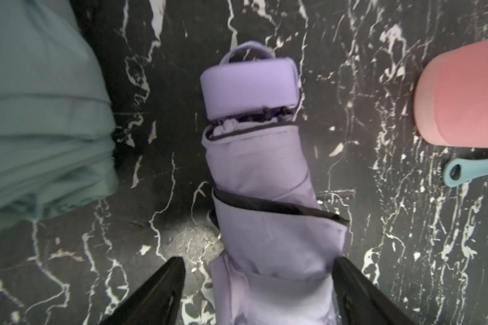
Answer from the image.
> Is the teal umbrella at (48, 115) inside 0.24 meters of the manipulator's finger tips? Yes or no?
Yes.
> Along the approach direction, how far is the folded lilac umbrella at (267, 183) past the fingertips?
1.1 centimeters.
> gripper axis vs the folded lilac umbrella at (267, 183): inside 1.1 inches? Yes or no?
No.
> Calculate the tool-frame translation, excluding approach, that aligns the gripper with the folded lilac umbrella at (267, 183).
0.3 centimeters to the right, 4.0 centimeters up.
